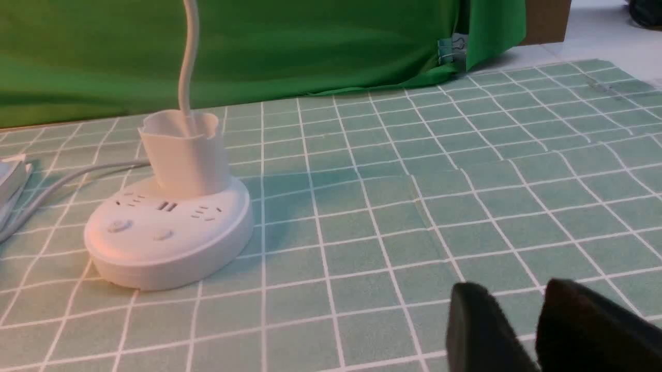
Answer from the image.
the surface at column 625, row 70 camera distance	62.9 cm
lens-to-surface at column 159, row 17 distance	57.6 cm
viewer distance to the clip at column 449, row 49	63.4 cm
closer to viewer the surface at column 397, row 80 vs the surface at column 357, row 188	The surface at column 357, row 188
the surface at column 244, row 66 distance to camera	61.6 cm
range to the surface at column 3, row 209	44.8 cm
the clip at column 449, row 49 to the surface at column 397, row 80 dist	8.0 cm
